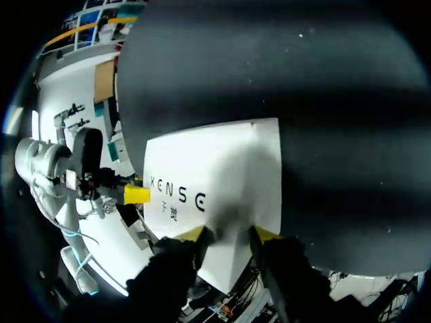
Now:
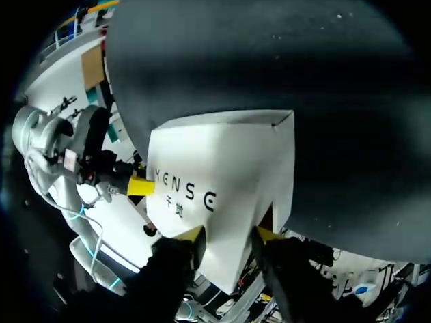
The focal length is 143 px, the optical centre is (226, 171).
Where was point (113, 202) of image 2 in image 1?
[105, 220]
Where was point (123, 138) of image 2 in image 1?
[123, 159]
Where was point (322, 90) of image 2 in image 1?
[291, 101]
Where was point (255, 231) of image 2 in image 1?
on the gripper
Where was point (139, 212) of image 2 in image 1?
[130, 233]
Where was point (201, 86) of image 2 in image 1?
[194, 107]
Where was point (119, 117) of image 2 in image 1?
[121, 137]
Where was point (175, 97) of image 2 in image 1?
[172, 117]
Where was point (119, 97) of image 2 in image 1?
[123, 117]
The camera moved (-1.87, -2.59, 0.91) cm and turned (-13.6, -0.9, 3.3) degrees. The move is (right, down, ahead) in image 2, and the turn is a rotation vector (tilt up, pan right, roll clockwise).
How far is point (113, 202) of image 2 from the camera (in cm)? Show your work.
Match in image 1: (105, 220)
Lens distortion: too large to triangulate
Depth ≈ 234.6 cm
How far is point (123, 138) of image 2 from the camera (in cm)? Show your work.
Match in image 1: (123, 159)
Lens distortion: too large to triangulate
Depth ≈ 204.7 cm
